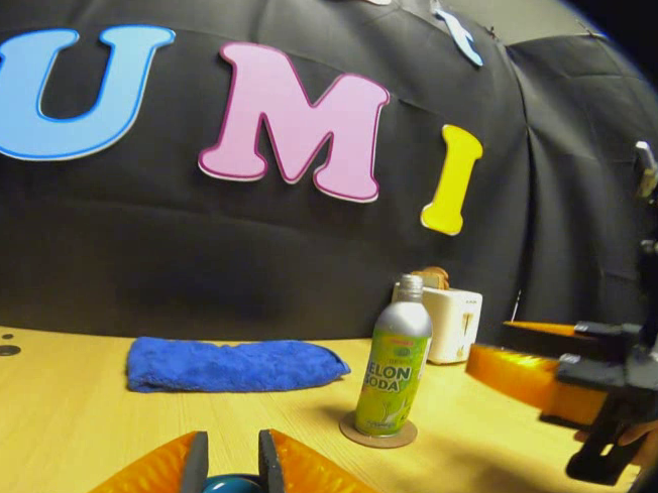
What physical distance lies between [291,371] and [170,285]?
10.53 inches

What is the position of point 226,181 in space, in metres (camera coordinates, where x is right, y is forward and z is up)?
(-0.167, 0.522, 0.128)

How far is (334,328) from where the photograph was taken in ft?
2.27

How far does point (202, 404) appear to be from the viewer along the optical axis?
320mm

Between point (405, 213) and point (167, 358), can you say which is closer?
point (167, 358)

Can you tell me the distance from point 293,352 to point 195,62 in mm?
614

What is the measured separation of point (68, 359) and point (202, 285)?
0.911 feet

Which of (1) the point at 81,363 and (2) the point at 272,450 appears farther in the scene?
(1) the point at 81,363

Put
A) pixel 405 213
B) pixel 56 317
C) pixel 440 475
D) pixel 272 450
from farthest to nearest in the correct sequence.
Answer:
pixel 405 213, pixel 56 317, pixel 440 475, pixel 272 450

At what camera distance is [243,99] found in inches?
19.98

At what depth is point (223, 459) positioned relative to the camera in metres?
0.22

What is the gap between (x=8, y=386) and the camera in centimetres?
20.7

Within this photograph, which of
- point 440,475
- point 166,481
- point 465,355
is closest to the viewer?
point 166,481

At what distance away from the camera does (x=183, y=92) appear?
0.46 meters

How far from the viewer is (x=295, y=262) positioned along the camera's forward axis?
614mm

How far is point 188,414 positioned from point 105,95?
0.56 m

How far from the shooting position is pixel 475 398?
42.5 cm

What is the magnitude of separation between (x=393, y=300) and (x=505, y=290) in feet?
1.53

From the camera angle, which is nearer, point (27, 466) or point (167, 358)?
point (27, 466)

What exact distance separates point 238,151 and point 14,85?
43.6cm

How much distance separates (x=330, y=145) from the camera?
60.2cm

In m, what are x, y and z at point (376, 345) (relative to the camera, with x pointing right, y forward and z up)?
(0.053, 0.312, -0.109)

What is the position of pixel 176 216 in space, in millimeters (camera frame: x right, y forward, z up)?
(-247, 488, 63)
